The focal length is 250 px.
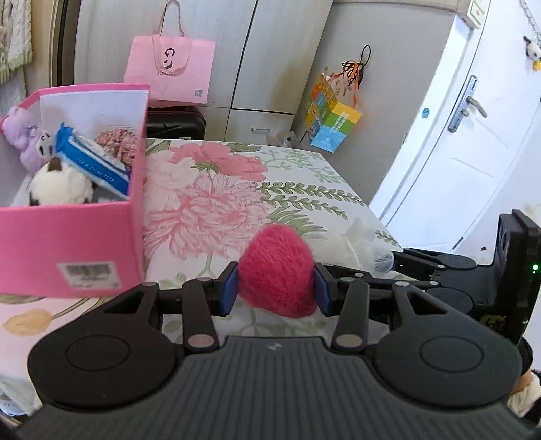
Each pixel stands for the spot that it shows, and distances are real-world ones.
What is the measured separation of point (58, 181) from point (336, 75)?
36.83 inches

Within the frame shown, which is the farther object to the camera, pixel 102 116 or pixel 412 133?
pixel 412 133

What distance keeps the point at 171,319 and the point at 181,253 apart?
0.076 metres

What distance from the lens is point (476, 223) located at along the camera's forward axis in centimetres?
117.3

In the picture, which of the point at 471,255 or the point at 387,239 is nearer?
the point at 387,239

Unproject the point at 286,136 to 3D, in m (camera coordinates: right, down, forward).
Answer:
(0.066, -0.360, 1.226)

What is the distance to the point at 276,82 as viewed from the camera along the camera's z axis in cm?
105.3

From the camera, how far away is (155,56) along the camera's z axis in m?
0.696

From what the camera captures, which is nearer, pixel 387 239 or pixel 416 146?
pixel 387 239

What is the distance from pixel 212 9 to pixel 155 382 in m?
1.068

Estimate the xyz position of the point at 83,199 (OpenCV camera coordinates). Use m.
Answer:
(-0.197, -0.009, 0.207)

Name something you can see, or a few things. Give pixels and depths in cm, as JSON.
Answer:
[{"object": "red fuzzy pompom", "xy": [277, 271], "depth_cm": 13.0}]

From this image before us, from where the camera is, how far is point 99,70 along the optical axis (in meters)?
0.688

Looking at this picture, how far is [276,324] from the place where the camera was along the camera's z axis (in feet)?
0.710

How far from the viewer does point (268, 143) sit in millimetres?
1266

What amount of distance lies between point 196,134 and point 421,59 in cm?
78.7

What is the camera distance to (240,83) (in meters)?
0.995

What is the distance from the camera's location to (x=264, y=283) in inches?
5.12
